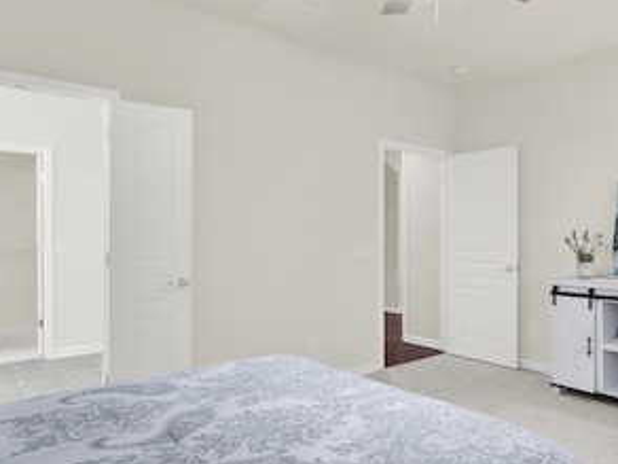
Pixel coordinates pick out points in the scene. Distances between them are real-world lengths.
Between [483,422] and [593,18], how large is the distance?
3.06 m

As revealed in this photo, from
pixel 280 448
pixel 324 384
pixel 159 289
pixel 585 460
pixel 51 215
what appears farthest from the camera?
pixel 51 215

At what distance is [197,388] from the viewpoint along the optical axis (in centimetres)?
196

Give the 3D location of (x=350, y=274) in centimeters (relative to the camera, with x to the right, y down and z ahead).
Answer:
(39, 36, 450)

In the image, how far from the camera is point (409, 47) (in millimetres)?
4124

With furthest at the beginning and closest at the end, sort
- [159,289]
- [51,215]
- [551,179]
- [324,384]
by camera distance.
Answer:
[51,215]
[551,179]
[159,289]
[324,384]

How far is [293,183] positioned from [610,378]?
277 cm

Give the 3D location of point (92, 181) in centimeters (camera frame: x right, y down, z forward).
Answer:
(-210, -50, 606)

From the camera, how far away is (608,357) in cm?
344

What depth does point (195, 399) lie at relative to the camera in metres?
1.84

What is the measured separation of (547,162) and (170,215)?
9.87 feet

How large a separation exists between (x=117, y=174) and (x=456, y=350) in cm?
334

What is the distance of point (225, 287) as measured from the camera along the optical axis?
3936 millimetres

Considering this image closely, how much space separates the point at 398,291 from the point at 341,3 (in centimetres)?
547

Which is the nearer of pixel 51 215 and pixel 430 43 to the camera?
pixel 430 43

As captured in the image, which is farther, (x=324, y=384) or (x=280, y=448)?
(x=324, y=384)

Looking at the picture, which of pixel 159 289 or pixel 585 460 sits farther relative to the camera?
pixel 159 289

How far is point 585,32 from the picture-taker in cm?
354

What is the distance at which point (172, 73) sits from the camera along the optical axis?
3.78 meters

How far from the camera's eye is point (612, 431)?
2.88 meters

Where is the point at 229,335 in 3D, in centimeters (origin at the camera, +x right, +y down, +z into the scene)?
(-51, 74, 393)

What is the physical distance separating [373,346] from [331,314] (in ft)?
1.78

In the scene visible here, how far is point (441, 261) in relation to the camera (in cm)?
532
